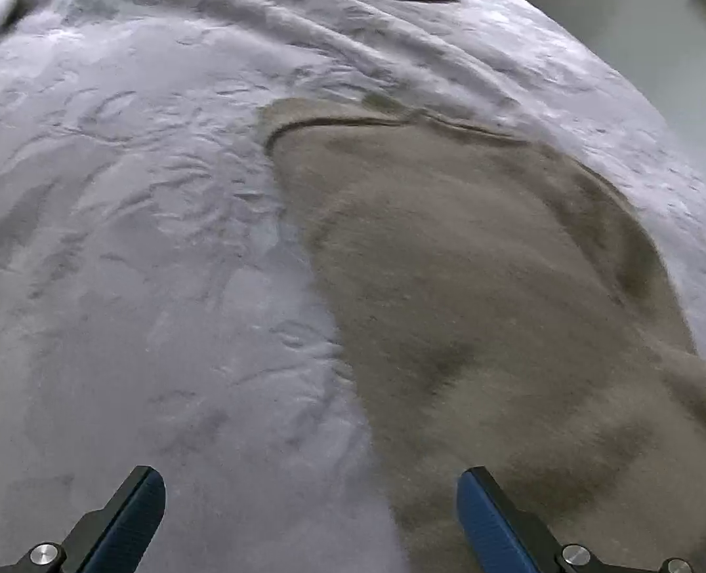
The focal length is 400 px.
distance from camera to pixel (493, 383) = 155 mm
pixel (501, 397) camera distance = 152 mm
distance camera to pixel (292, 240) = 196 mm
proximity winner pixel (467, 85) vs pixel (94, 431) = Pixel (94, 431)
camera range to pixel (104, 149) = 199 mm
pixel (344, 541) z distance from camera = 136 mm
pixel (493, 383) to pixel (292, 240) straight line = 113 mm
